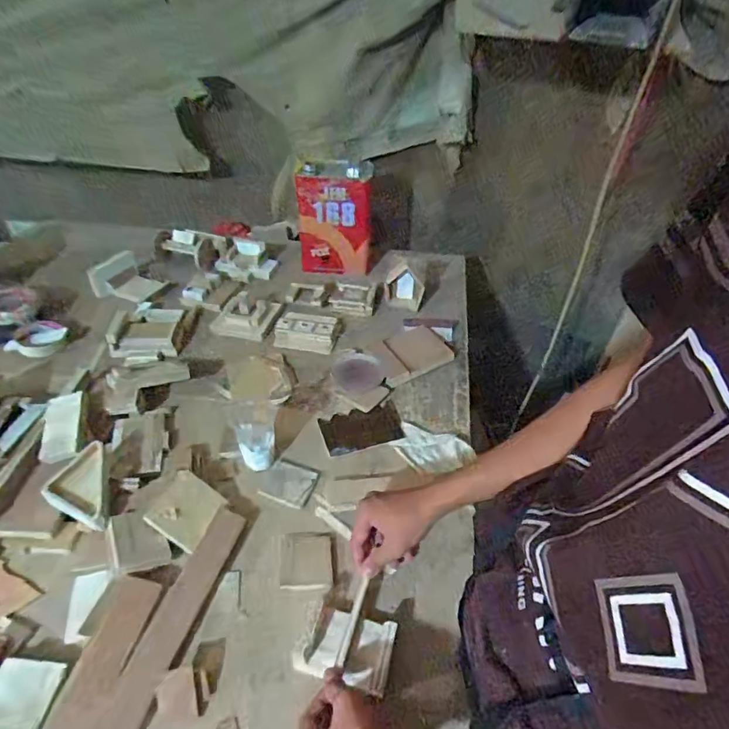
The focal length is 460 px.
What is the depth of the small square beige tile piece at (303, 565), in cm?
60.0
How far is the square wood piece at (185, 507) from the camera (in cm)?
61.9
